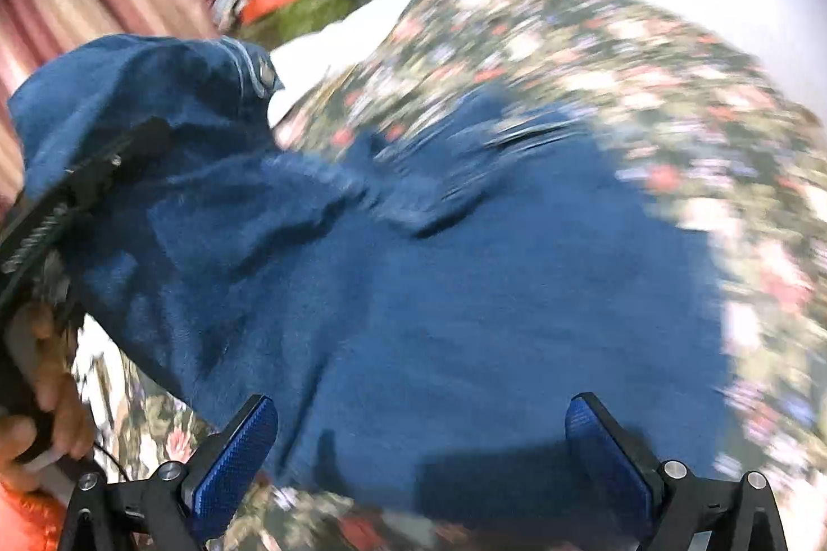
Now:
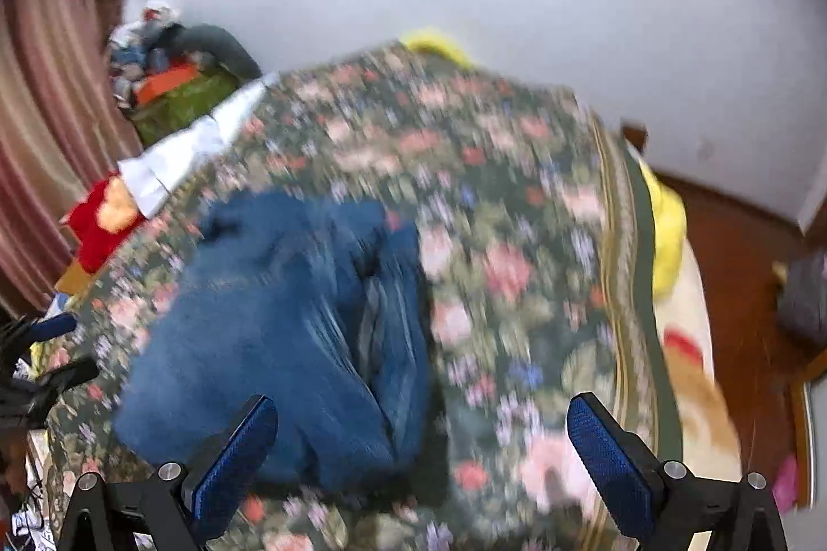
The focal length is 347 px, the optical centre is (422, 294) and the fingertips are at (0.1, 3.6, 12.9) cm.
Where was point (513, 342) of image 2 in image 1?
[794, 371]
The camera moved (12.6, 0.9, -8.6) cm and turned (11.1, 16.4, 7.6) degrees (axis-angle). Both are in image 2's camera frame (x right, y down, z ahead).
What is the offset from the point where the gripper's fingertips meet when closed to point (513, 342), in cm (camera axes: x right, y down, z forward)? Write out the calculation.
Match in image 1: (794, 371)
Lens distortion: too large to triangulate
Estimated depth ≈ 24.8 cm
Right of the camera ≈ 6.8 cm
Down from the camera ≈ 3.5 cm
Offset = (right, down, depth) - fingertips = (6.8, 3.5, 24.8) - (0.1, 3.6, 12.9) = (6.7, -0.1, 11.9) cm
If I closed now, would that point be between the fingertips? no
